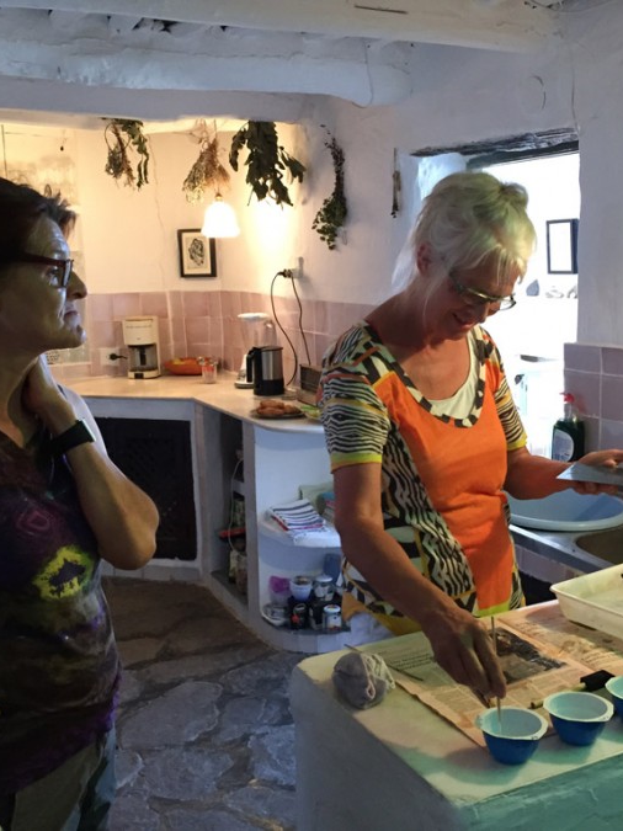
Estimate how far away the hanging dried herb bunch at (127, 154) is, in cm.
446.1
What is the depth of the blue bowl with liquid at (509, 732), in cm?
106.1
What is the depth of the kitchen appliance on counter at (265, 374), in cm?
395.3
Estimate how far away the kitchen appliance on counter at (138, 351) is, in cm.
460.2
